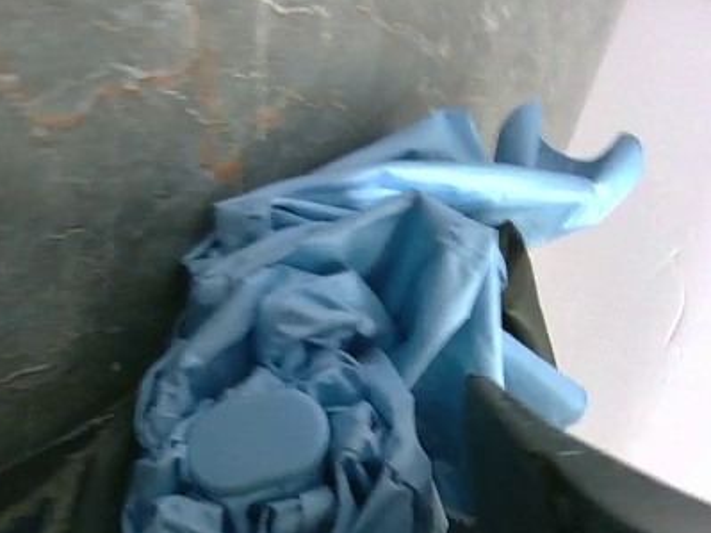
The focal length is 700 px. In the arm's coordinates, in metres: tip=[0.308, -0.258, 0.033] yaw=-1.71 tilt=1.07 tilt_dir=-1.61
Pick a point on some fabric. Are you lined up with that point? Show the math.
Fabric: pixel (351, 278)
Spot straight below the gripper: (197, 348)
Gap right in the picture ≈ 0.014 m
Gap up in the picture ≈ 0.023 m
Picture right, in the arm's axes = (cos(yaw), sin(yaw)) = (cos(-1.71), sin(-1.71)) = (-0.139, -0.990)
Picture up, in the arm's axes = (-sin(yaw), cos(yaw)) = (0.990, -0.139)
Move = gap right × picture right + gap up × picture up = 0.014 × (-0.139, -0.990) + 0.023 × (0.990, -0.139) = (0.021, -0.017) m
New position = tip + move = (0.308, -0.258) + (0.021, -0.017) = (0.329, -0.275) m
Length of the move = √(0.021² + (-0.017)²) = 0.027 m
Lined up (within 0.02 m)? 0.027 ≥ 0.02, so no
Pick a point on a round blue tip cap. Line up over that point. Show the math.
Round blue tip cap: pixel (261, 446)
Spot straight below the gripper: (197, 348)
Gap right in the picture ≈ -0.027 m, ignoring height (the point only appears right of the landing spot because of the viewpoint)
Gap up in the picture ≈ 0.020 m, ignoring height (the point only appears below the landing spot because of the viewpoint)
Picture right, in the arm's axes = (cos(yaw), sin(yaw)) = (cos(-1.71), sin(-1.71)) = (-0.139, -0.990)
Picture up, in the arm's axes = (-sin(yaw), cos(yaw)) = (0.990, -0.139)
Move = gap right × picture right + gap up × picture up = -0.027 × (-0.139, -0.990) + 0.020 × (0.990, -0.139) = (0.024, 0.024) m
New position = tip + move = (0.308, -0.258) + (0.024, 0.024) = (0.332, -0.234) m
Length of the move = √(0.024² + 0.024²) = 0.034 m
Lined up already (within 0.02 m)? 0.034 ≥ 0.02, so no
